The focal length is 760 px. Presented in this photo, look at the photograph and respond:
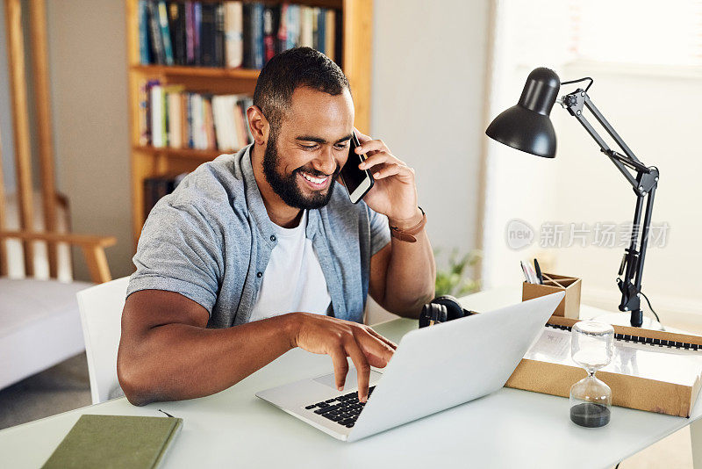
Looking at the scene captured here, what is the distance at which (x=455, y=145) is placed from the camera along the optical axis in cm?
311

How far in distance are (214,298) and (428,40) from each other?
200cm

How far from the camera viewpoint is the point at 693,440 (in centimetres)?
131

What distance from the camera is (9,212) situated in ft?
19.4

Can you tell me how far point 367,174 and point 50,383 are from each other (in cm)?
193

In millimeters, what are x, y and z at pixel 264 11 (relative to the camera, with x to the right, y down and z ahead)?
(-348, -896, 3049)

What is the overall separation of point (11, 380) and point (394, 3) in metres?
2.02

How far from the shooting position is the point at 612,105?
388 centimetres

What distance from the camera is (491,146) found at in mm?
3029

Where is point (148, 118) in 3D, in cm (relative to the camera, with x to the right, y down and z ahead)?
(-88, -51, 330)

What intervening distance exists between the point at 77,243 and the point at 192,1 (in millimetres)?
1163

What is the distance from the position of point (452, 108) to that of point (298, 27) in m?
0.70

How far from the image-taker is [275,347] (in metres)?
1.18

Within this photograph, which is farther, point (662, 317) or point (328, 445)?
point (662, 317)

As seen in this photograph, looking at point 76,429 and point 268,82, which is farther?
point 268,82

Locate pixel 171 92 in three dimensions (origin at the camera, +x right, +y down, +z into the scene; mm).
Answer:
(-784, -619, 3309)

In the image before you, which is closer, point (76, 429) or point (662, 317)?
point (76, 429)

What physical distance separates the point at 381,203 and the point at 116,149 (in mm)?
2428

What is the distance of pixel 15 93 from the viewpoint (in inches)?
130

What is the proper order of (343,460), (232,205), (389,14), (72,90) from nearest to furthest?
(343,460), (232,205), (389,14), (72,90)

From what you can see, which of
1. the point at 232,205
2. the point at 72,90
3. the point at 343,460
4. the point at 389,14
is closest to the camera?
the point at 343,460

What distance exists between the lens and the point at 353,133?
1583mm

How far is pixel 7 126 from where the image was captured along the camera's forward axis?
649cm
